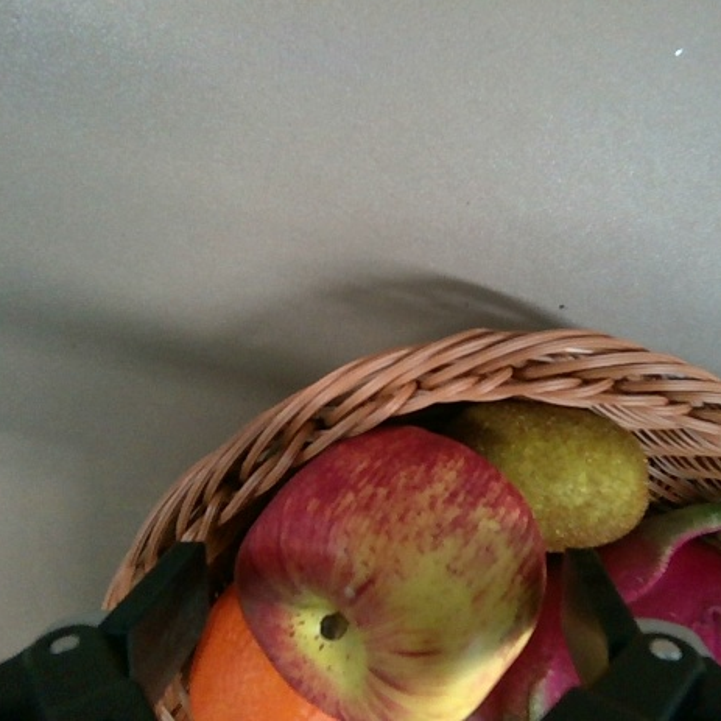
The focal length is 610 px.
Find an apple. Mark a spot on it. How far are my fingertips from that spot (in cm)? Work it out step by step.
Where the fingertips would meet: pixel (385, 582), depth ~ 16.4 cm
Apple: pixel (393, 566), depth ~ 12.4 cm
Forward = object depth - fingertip depth = 12.4 - 16.4 = -4.0 cm
Right of the fingertips ~ 0.4 cm
Down from the fingertips ~ -1.9 cm
Distance = sqrt(forward**2 + right**2 + down**2) = sqrt((-4.0)**2 + 0.4**2 + (-1.9)**2) = 4.4 cm
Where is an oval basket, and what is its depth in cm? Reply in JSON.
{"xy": [715, 444], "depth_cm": 18.8}
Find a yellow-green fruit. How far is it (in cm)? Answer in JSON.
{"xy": [576, 464], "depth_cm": 17.3}
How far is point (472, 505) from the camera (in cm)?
13.4
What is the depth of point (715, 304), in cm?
23.5
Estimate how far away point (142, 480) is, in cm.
22.4
